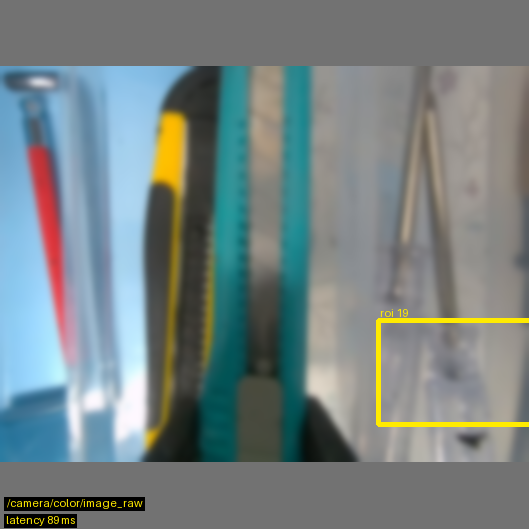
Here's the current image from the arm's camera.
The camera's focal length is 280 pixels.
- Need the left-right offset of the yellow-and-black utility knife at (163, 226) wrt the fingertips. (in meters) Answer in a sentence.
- In the left-right direction, the yellow-and-black utility knife at (163, 226) is displaced from the claw by 0.031 meters left.
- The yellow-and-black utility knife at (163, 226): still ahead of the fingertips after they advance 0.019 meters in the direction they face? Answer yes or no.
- yes
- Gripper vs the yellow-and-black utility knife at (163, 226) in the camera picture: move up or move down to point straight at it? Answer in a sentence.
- To be aimed dead at the yellow-and-black utility knife at (163, 226), I should move in my camera view up.
